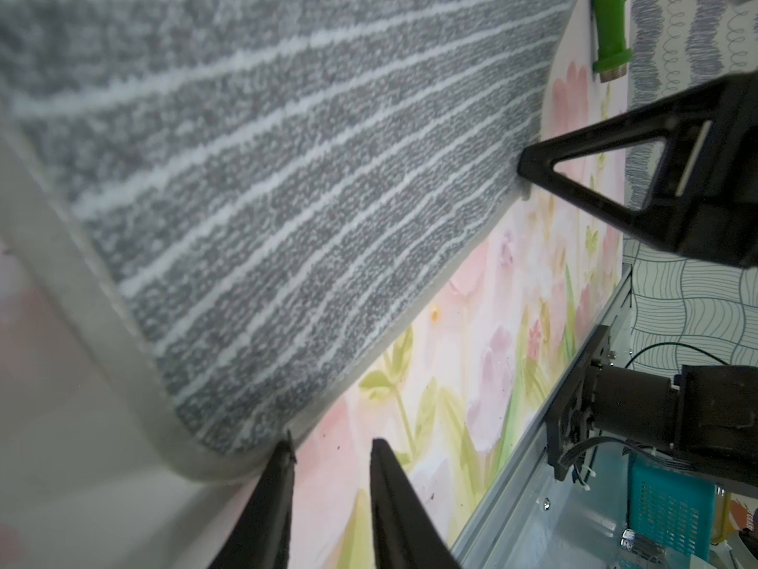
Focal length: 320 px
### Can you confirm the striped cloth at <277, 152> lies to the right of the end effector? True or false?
False

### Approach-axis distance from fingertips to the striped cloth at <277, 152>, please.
1.4 cm

